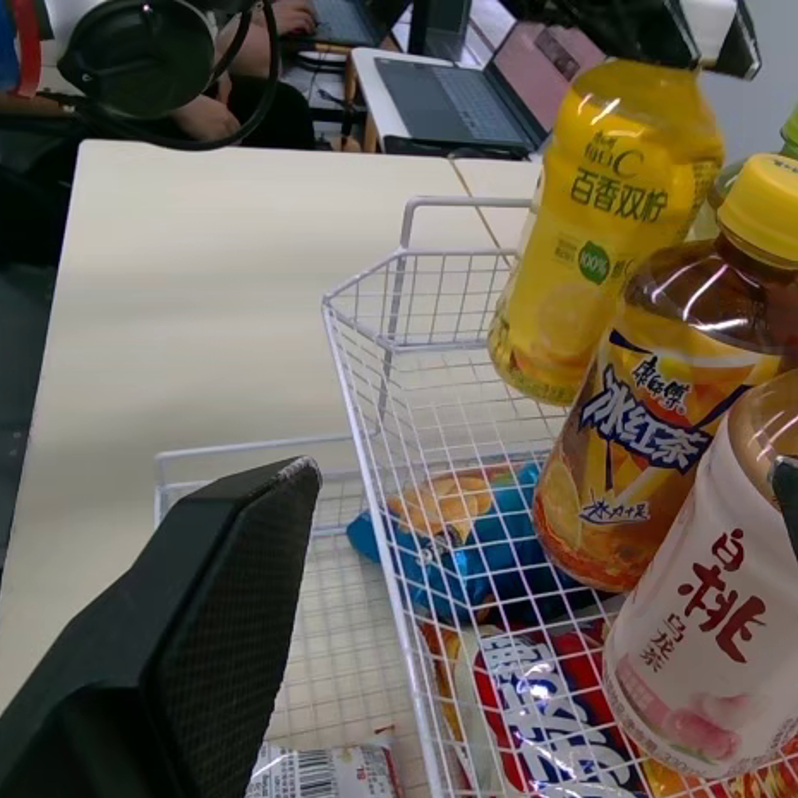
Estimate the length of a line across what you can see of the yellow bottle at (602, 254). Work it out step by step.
True size ~ 13.7 cm
Endpoints: (555, 403), (662, 67)
Size in the image = sqrt((662 - 555)**2 + (403 - 67)**2) = 353 px
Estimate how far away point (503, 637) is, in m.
0.293
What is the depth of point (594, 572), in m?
0.261
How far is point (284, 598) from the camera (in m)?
0.088
